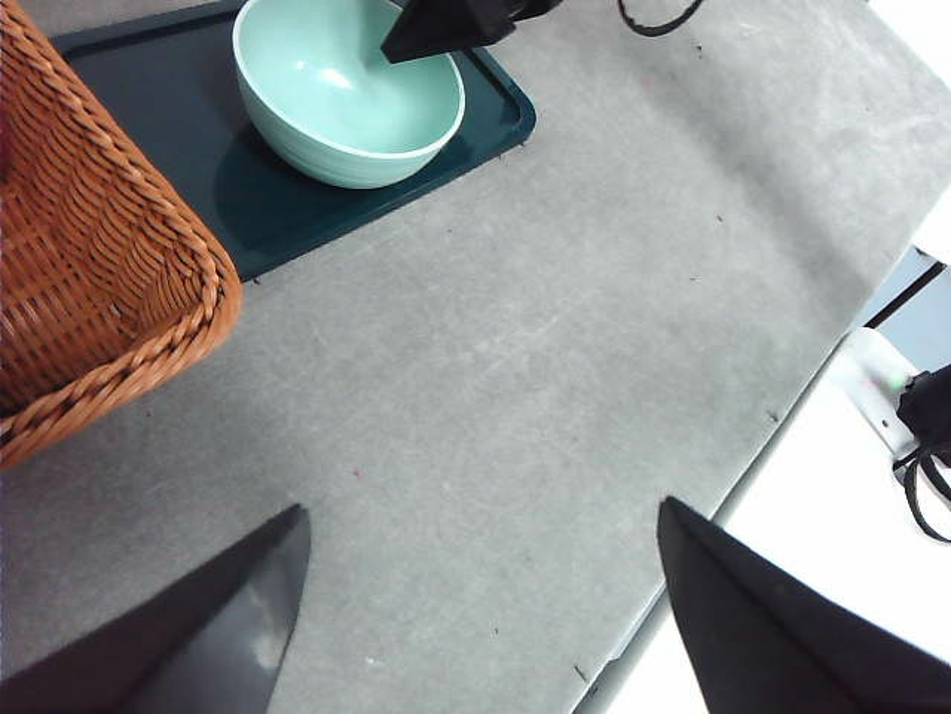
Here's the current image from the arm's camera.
1. Compute the distance between the fingertips and the brown wicker basket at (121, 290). Answer in meters. Leave out the unit.
0.242
